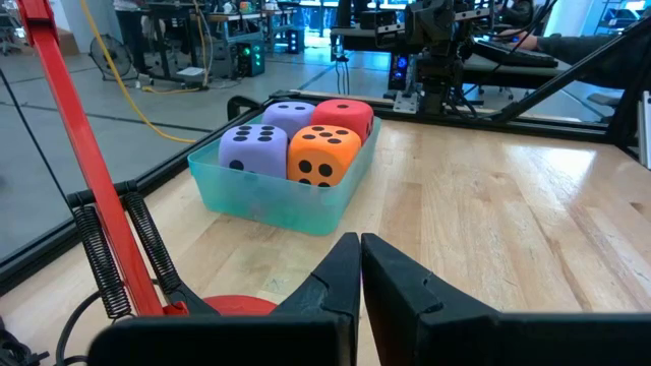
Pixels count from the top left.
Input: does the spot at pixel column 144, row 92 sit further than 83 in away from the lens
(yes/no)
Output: yes
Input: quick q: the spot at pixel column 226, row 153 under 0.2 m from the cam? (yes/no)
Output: no
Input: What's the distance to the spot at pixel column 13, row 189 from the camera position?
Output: about 1921 mm
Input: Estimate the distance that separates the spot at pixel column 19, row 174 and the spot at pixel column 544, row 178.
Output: about 2787 mm
